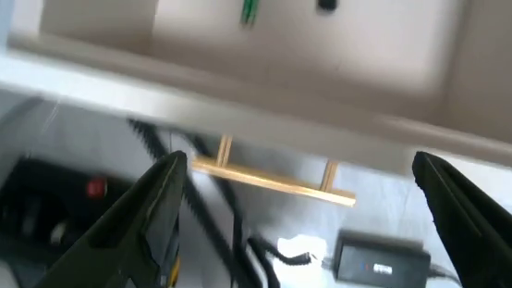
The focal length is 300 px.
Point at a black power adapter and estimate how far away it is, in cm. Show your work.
Pixel: (383, 262)
Endpoints: (335, 254), (430, 269)
Size in pixels = √((430 - 335)² + (269 - 254)²) = 96 px
Physical size ≈ 22.8 cm
Depth = focal length · physical size / size in pixels = 300 · 22.8 / 96 = 71.2 cm
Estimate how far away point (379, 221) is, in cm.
73.4
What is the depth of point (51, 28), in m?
0.206
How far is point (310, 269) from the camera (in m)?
0.750
